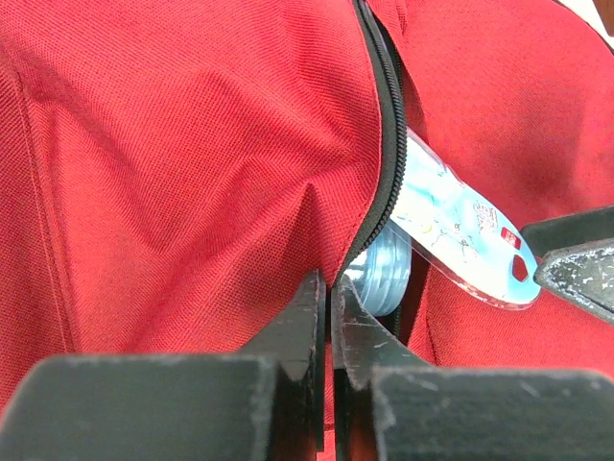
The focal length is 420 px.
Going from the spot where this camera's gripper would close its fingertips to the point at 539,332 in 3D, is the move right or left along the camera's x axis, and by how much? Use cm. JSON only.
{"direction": "right", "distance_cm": 12.4}

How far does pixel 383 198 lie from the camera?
0.132 m

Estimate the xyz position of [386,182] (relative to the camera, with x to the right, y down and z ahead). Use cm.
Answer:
(2.6, -1.5, 13.2)

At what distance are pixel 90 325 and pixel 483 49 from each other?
0.250m

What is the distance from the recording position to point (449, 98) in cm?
23.9

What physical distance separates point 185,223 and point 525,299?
13.3cm

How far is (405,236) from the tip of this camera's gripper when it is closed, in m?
0.034

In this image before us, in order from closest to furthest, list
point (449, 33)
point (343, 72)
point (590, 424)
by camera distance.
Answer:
1. point (590, 424)
2. point (343, 72)
3. point (449, 33)

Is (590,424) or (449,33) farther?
(449,33)

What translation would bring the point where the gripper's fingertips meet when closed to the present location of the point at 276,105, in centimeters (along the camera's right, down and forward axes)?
(-1.9, -6.5, 0.3)

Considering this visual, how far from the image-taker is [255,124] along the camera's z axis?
15.5 centimetres

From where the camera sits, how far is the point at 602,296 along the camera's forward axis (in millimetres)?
134

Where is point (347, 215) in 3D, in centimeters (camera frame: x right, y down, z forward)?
(1.3, -0.5, 13.4)

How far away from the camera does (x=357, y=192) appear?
0.445ft

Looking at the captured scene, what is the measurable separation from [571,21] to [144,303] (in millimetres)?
301

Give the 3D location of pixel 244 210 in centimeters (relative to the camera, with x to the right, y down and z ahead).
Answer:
(-2.3, -0.7, 15.3)

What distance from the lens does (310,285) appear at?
124 millimetres

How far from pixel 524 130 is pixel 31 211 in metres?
0.260

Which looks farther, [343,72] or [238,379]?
[343,72]

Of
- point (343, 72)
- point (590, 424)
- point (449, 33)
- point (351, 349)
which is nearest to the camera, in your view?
point (590, 424)

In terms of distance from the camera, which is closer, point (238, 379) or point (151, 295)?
point (238, 379)

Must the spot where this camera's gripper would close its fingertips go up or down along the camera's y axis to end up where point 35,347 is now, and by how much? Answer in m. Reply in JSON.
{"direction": "down", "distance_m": 0.022}

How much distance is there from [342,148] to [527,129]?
16.7 centimetres

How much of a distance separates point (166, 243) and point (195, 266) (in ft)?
0.050

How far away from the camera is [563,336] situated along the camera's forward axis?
22.9 centimetres

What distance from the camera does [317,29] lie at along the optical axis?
0.148 meters

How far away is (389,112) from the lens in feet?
0.435
